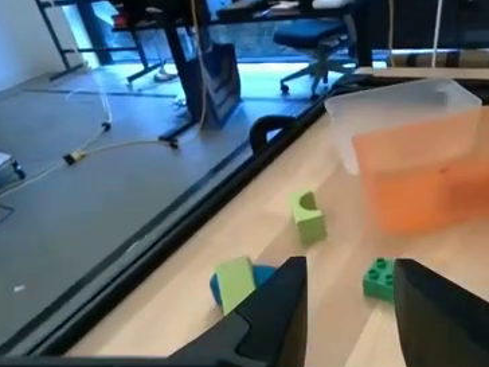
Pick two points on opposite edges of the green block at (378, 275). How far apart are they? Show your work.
Actual size: about 3.5 cm
Edges: (377, 297), (379, 258)
Size in pixels = sqrt((379 - 377)^2 + (297 - 258)^2) = 39 px
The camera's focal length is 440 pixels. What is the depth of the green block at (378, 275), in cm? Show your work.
Distance = focal length * actual size / size in pixels = 440 * 3.5 / 39 = 39.5 cm
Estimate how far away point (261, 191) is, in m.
0.581
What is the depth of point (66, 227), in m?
2.234
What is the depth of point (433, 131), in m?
0.533
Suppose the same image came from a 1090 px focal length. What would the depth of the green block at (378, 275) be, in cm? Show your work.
Distance = focal length * actual size / size in pixels = 1090 * 3.5 / 39 = 97.8 cm
